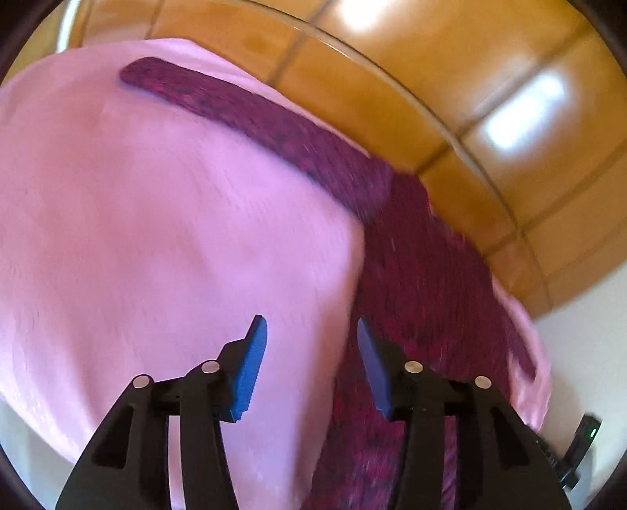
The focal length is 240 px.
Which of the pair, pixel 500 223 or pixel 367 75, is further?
pixel 500 223

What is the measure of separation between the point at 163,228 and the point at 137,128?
0.14m

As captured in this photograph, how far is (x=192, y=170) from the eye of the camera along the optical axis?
19.3 centimetres

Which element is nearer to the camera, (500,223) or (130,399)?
(130,399)

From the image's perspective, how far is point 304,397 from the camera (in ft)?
0.50

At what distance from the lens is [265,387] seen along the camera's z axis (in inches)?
5.65

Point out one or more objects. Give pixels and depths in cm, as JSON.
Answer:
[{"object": "brown tiled floor", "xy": [451, 86], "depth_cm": 31.3}, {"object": "pink cloth", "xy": [149, 220], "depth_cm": 15.0}]

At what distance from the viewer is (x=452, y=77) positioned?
0.30 m

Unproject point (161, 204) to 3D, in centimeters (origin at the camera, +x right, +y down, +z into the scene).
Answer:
(-12.1, -4.7, 16.1)

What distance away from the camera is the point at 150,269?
0.14 metres

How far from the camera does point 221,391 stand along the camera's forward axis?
0.06 metres

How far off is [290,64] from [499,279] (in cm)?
87.6

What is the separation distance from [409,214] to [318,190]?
0.13m

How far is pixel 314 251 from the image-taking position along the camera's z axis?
0.742 feet

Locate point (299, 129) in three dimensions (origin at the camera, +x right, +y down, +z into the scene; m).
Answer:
(-0.016, -0.163, 0.263)

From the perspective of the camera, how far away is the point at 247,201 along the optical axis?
21.2 cm

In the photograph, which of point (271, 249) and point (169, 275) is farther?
point (271, 249)

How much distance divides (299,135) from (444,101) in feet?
1.09
